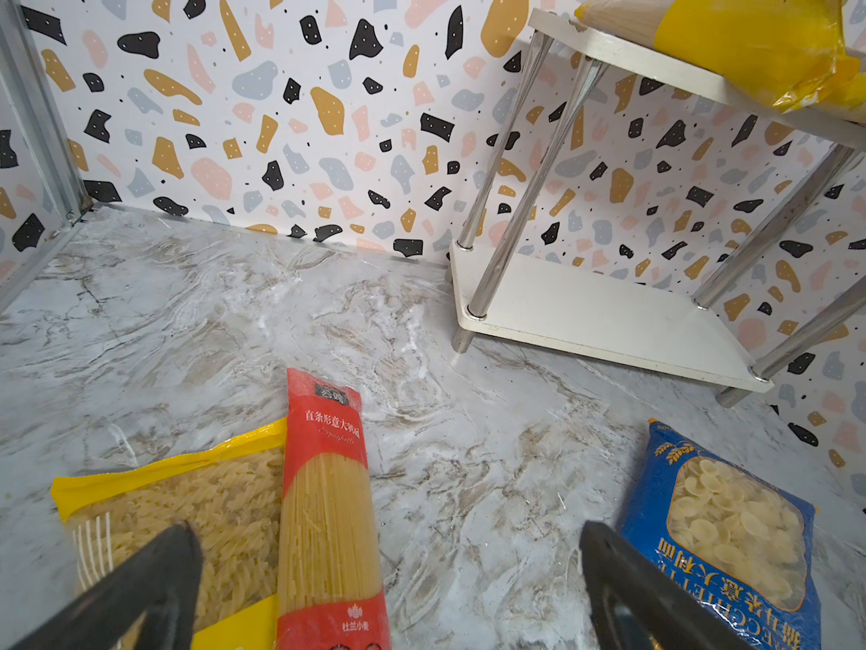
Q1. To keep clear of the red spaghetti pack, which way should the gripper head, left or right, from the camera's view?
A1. Right.

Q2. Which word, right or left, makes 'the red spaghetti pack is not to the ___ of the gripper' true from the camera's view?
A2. Right.

